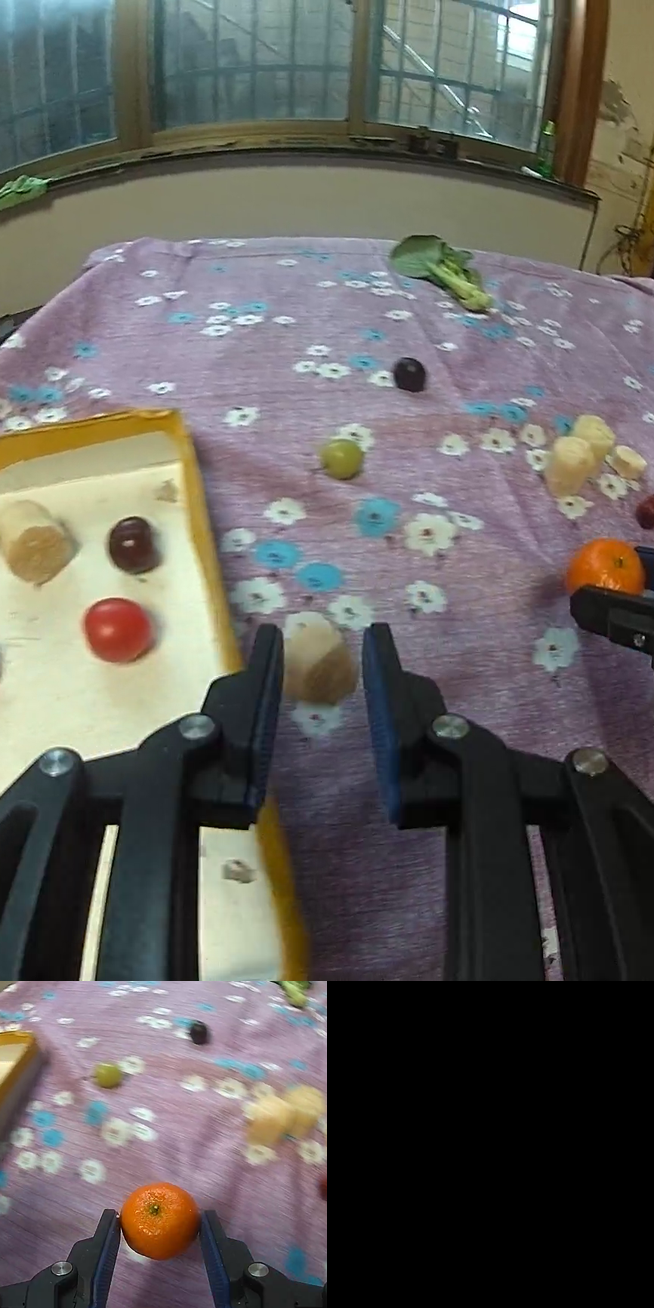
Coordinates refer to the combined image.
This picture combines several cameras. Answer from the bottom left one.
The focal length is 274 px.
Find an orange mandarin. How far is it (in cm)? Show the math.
Pixel: (159, 1220)
Edges: (123, 1233), (198, 1208)
Apparent span = √((198 - 123)² + (1233 - 1208)²) = 79 px
Actual span ≈ 3.4 cm
Depth = focal length · actual span / apparent span = 274 · 3.4 / 79 = 11.8 cm
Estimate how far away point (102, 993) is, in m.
0.386
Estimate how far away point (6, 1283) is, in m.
0.156
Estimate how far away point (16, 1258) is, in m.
0.167
